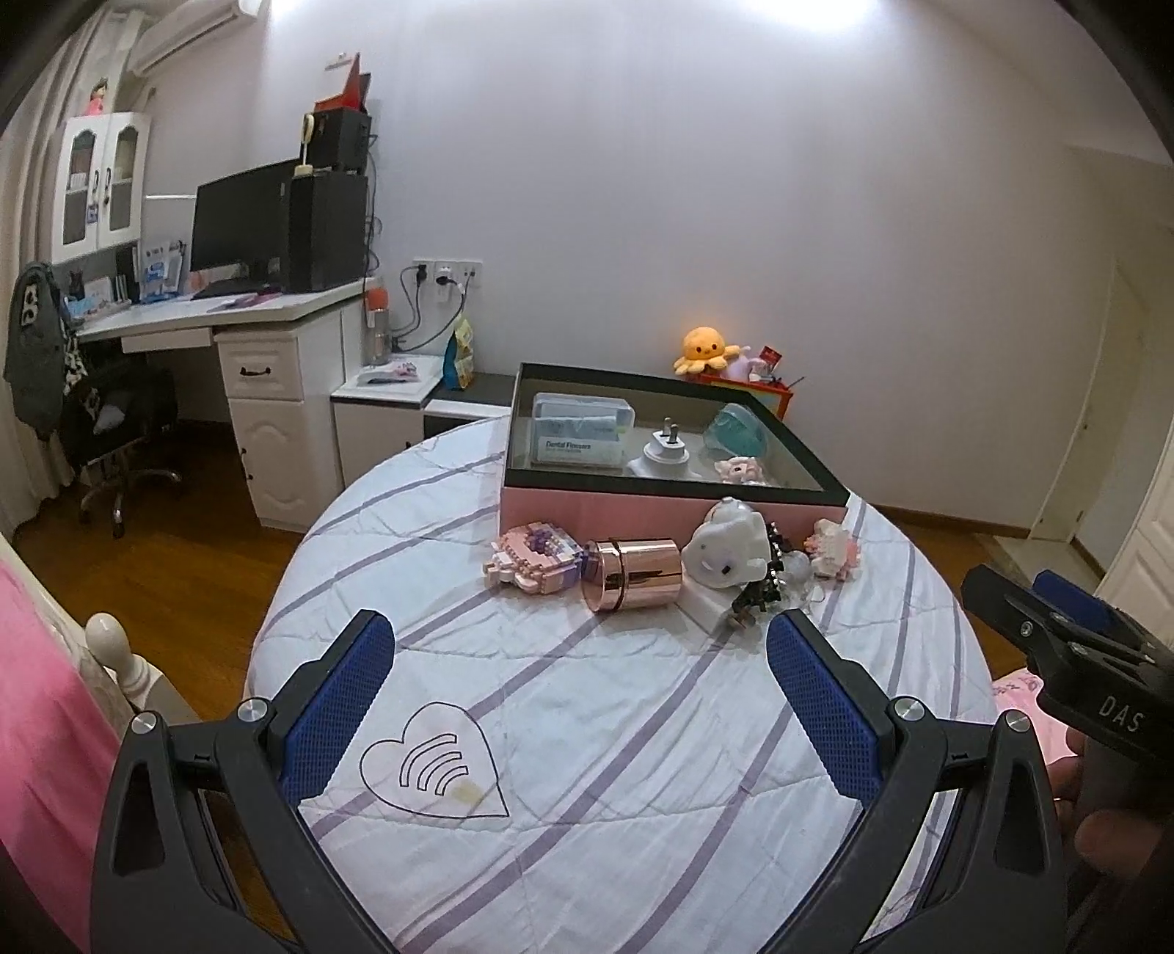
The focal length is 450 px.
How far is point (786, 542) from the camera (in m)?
0.338
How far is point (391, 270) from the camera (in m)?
1.347
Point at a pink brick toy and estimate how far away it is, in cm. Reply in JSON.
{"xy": [533, 558], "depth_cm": 27.5}
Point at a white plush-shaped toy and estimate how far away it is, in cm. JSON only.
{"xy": [727, 551], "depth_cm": 26.3}
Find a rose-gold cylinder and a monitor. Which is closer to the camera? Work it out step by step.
Rose-gold cylinder: at (635, 574), depth ≈ 26.0 cm
Monitor: at (242, 220), depth ≈ 106.1 cm
Depths: 26.0 < 106.1
Closer to the camera: rose-gold cylinder
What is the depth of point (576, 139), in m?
1.124
